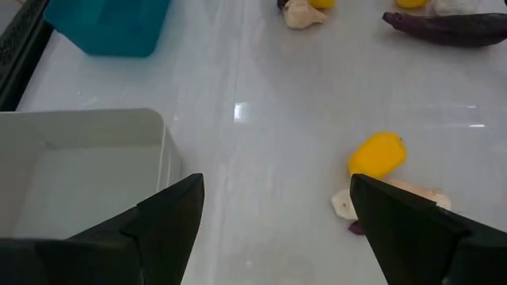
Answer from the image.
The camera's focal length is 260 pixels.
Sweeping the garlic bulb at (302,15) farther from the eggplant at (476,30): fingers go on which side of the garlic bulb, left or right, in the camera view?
right
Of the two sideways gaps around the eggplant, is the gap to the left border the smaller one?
no
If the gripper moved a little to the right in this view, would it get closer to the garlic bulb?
yes
